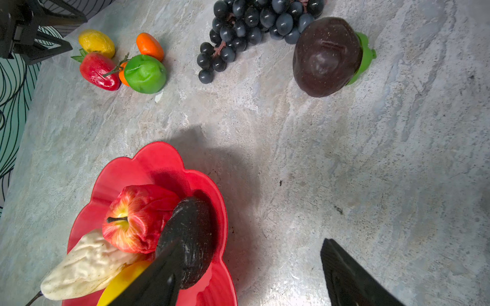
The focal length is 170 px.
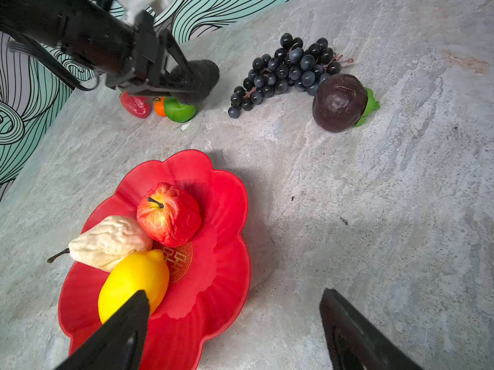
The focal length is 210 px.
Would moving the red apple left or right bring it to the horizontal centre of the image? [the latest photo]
Right.
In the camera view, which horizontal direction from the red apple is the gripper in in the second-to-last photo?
Right.
